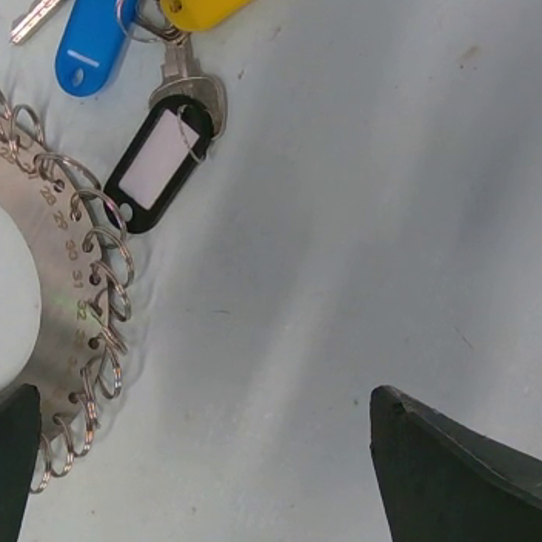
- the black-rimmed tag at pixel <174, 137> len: 4.0 cm
